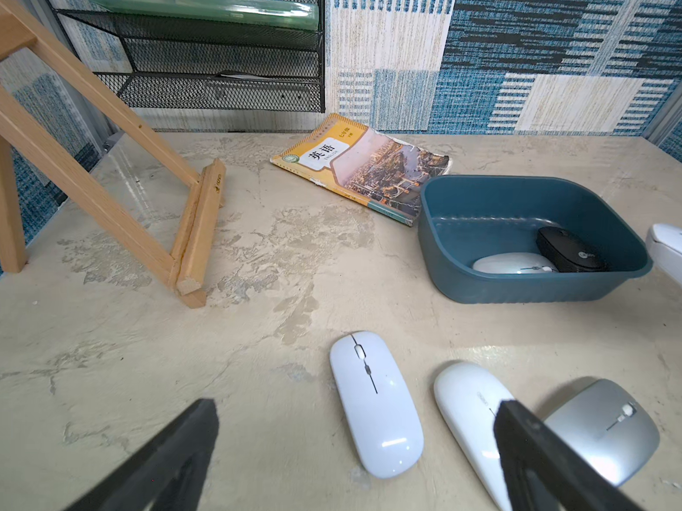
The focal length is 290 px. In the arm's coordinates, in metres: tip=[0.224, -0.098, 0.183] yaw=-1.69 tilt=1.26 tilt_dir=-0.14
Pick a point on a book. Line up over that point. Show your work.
Book: pixel (362, 168)
Where the gripper would land: (340, 496)
Offset right in the image ~ 0.016 m
Offset up in the image ~ 0.391 m
Image right, in the arm's axes = (cos(yaw), sin(yaw)) = (cos(-1.69), sin(-1.69)) = (-0.119, -0.993)
Image up, in the arm's axes = (-sin(yaw), cos(yaw)) = (0.993, -0.119)
Move = offset right * image right + offset up * image up = 0.016 * (-0.119, -0.993) + 0.391 * (0.993, -0.119) = (0.386, -0.062) m
New position = tip + move = (0.224, -0.098) + (0.386, -0.062) = (0.610, -0.160) m
Distance to move = sqrt(0.386**2 + (-0.062)**2) = 0.391 m
Lined up to begin with (within 0.02 m)? 0.391 >= 0.02, so no
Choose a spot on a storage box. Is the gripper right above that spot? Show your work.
Storage box: pixel (530, 289)
Where the gripper would land: (340, 496)
Offset right in the image ~ 0.193 m
Offset up in the image ~ 0.160 m
Image right, in the arm's axes = (cos(yaw), sin(yaw)) = (cos(-1.69), sin(-1.69)) = (-0.119, -0.993)
Image up, in the arm's axes = (-sin(yaw), cos(yaw)) = (0.993, -0.119)
Move = offset right * image right + offset up * image up = 0.193 * (-0.119, -0.993) + 0.160 * (0.993, -0.119) = (0.136, -0.211) m
New position = tip + move = (0.224, -0.098) + (0.136, -0.211) = (0.360, -0.309) m
Distance to move = sqrt(0.136**2 + (-0.211)**2) = 0.251 m
Lined up (within 0.02 m)? 0.251 >= 0.02, so no
